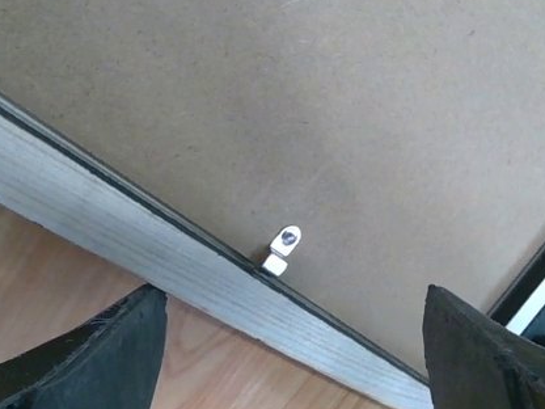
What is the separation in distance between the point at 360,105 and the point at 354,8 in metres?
0.03

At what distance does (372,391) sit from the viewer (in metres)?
0.20

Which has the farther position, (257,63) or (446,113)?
(446,113)

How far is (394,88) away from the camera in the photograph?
171mm

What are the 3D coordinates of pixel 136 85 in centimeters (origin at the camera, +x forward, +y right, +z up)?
(13.4, -3.1, 2.7)

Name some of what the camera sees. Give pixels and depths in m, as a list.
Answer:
- metal clip [284, 247]: 0.173 m

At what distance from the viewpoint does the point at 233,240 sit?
0.16 meters

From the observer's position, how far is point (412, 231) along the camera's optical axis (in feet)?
0.65

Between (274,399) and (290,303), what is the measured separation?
5.4 centimetres

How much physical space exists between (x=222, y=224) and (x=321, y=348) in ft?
0.19

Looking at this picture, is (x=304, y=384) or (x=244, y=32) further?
(x=304, y=384)

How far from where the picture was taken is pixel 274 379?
0.673 ft

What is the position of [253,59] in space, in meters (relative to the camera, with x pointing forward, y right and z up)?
(0.145, -0.005, 0.036)

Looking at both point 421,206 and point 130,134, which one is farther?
point 421,206

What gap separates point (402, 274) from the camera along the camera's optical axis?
20.4cm

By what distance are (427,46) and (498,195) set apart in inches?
2.89

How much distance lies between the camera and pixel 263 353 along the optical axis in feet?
0.65

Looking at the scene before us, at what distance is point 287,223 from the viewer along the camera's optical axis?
0.17 metres
